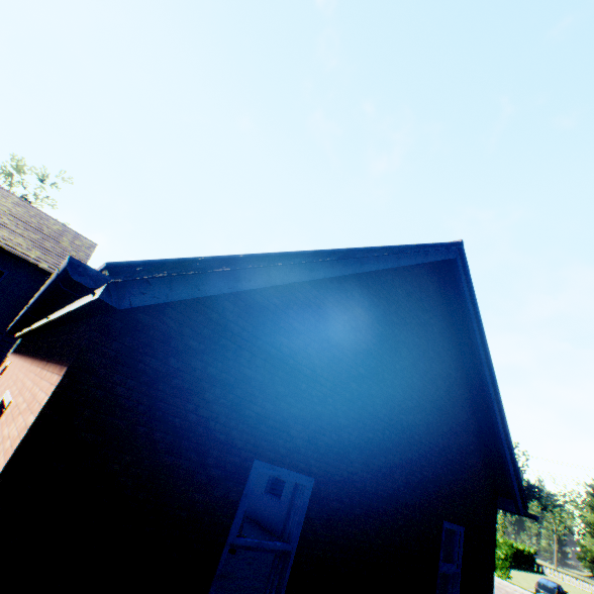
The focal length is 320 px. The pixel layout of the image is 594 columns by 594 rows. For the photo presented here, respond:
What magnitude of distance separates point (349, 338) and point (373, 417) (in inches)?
53.6

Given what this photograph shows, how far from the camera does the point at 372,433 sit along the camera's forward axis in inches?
200

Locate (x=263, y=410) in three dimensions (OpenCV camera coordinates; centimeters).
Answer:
(-39, 132, 374)

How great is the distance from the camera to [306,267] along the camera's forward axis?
12.3 feet

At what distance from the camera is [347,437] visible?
15.3ft

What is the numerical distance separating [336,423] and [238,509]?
5.62ft

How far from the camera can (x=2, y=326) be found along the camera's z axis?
52.6 ft

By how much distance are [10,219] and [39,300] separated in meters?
20.9

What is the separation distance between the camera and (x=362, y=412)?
496 centimetres

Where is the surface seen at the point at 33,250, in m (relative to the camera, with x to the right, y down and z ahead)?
(-14.38, -2.55, 17.82)

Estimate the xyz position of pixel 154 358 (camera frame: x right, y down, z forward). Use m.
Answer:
(-1.31, 0.57, 2.99)

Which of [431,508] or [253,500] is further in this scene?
[253,500]

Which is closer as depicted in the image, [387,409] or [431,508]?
[387,409]

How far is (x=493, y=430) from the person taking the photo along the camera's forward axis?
7858 millimetres

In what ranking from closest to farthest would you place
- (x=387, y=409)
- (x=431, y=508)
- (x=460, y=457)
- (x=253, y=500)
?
(x=387, y=409), (x=431, y=508), (x=460, y=457), (x=253, y=500)

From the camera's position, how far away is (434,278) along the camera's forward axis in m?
7.28

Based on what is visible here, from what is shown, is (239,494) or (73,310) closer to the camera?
(73,310)

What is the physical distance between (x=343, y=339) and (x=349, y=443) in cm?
150

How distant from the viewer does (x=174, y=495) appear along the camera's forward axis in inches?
117

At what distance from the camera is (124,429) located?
2.76m

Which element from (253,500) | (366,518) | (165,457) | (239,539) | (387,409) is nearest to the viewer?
(165,457)

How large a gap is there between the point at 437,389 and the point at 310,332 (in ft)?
12.9

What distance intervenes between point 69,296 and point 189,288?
880mm
